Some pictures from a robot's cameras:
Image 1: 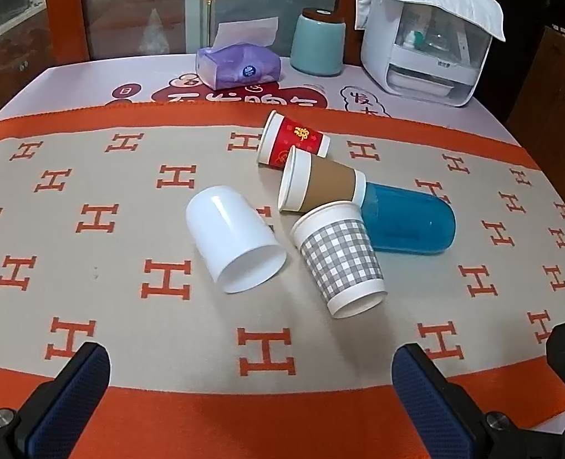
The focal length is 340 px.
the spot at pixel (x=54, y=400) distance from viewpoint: 6.7 cm.
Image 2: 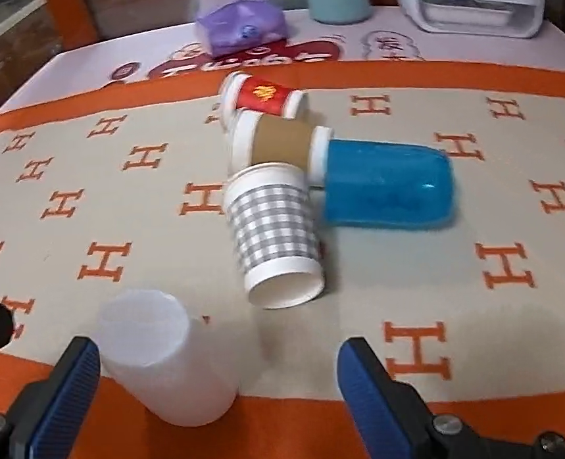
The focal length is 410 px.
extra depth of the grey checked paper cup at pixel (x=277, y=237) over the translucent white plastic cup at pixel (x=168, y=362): 8.2 cm.
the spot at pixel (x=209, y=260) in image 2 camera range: 32.5 cm.
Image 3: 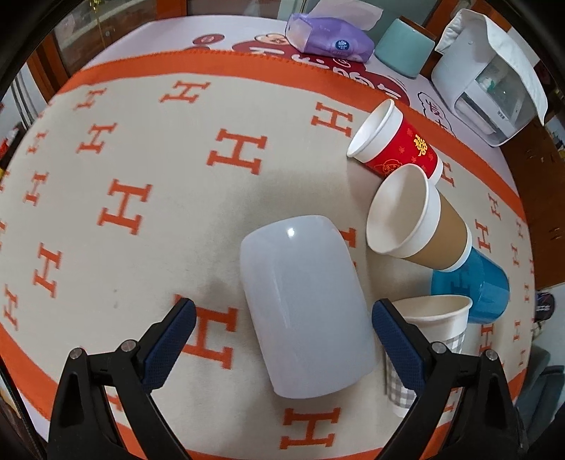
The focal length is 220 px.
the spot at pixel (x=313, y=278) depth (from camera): 9.8 cm.
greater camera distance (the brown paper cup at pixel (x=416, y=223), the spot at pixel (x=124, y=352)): The brown paper cup at pixel (x=416, y=223).
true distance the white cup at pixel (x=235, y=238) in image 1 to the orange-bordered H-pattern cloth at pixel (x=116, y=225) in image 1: 15.3 cm.
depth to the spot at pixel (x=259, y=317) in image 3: 10.4 cm.
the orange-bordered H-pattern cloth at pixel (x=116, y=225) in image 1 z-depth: 33.5 cm.
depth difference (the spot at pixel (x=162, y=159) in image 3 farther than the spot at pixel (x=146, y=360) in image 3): 10.0 cm.
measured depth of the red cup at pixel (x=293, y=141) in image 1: 38.5 cm.
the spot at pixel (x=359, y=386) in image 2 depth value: 10.6 cm.
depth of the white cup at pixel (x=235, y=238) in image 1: 27.4 cm.
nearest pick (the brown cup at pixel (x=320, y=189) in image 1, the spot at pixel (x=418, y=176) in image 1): The brown cup at pixel (x=320, y=189) in image 1.
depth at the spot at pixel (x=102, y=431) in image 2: 23.2 cm.
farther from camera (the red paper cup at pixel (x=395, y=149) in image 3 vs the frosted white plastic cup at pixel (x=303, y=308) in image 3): The red paper cup.
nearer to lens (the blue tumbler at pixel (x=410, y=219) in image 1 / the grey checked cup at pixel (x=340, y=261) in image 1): The grey checked cup.
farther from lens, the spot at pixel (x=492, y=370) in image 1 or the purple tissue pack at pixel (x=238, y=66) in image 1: The purple tissue pack at pixel (x=238, y=66) in image 1.
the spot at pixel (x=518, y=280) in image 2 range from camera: 27.6 cm.
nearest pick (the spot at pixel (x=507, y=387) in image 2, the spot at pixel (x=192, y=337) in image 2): The spot at pixel (x=192, y=337) in image 2.
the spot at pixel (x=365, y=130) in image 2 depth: 41.6 cm.
